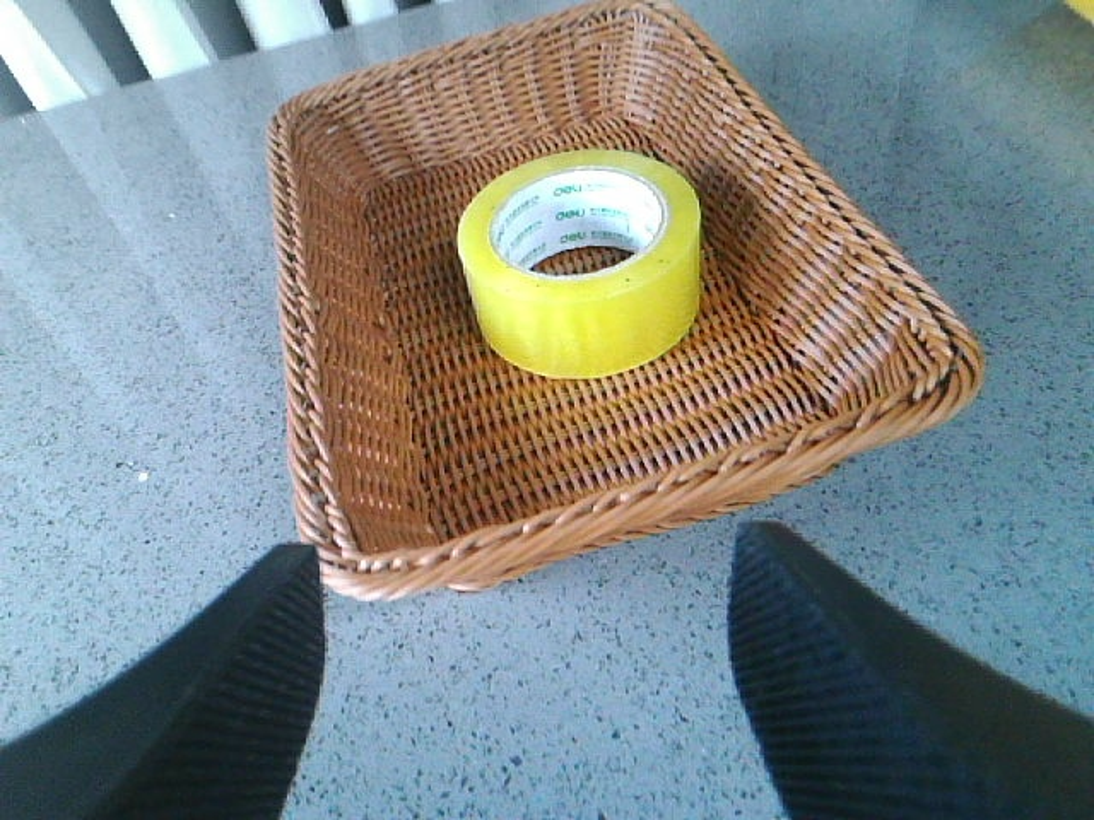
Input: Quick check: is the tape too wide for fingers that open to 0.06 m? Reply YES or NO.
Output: YES
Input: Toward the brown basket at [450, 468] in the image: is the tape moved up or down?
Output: down
